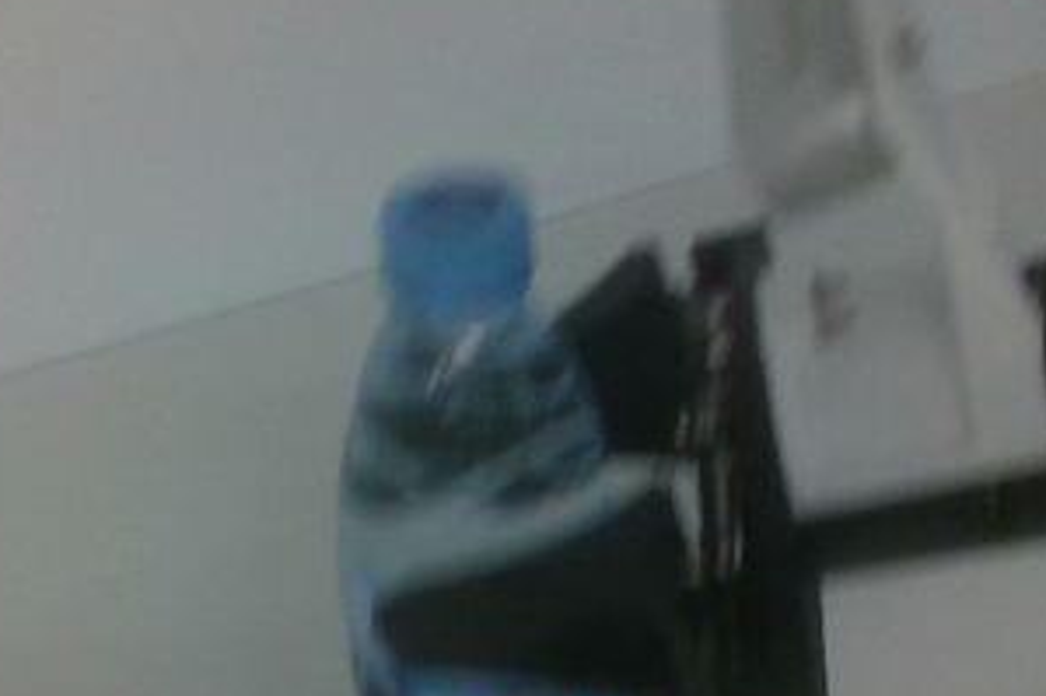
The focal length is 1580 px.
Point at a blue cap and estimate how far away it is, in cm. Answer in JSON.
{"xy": [453, 215], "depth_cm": 33.4}
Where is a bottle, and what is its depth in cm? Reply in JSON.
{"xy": [477, 438], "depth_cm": 33.2}
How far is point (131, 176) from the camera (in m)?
0.637
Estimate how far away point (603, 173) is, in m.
0.753
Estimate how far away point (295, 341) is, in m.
0.695
